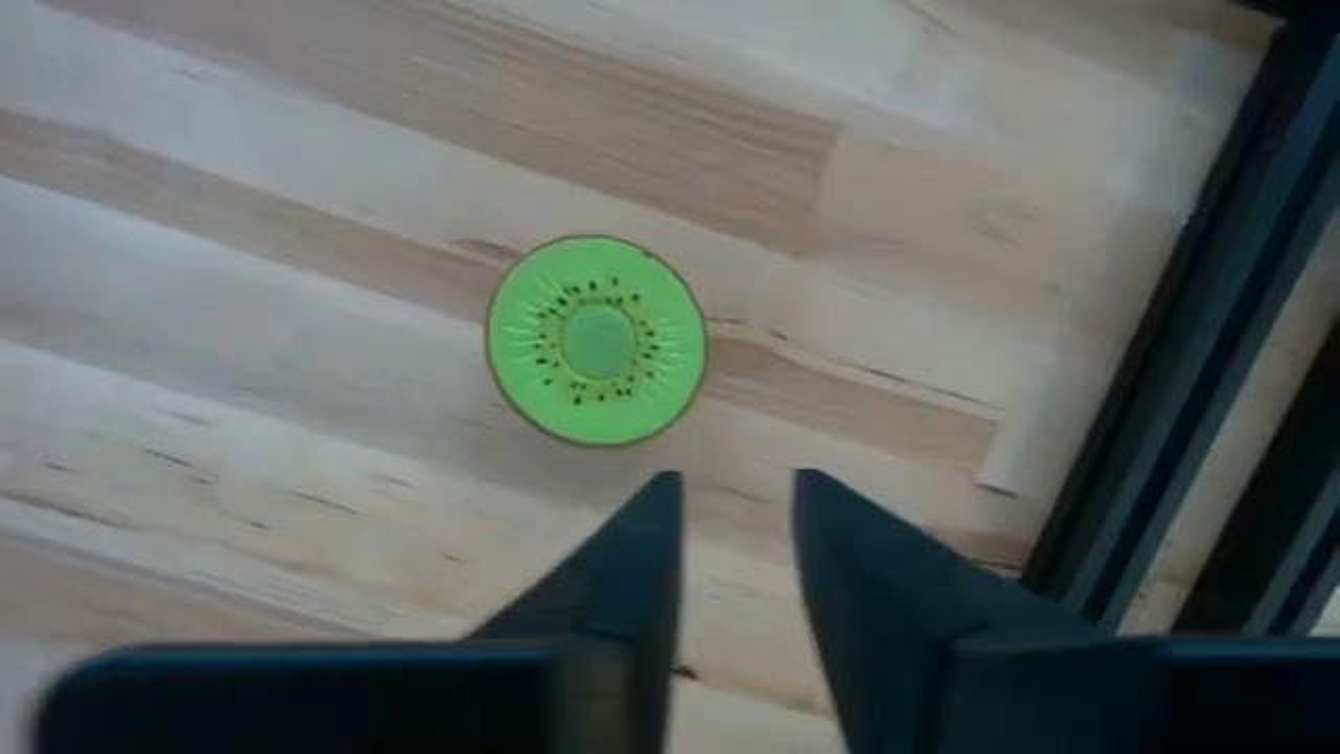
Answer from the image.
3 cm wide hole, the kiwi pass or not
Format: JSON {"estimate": false}
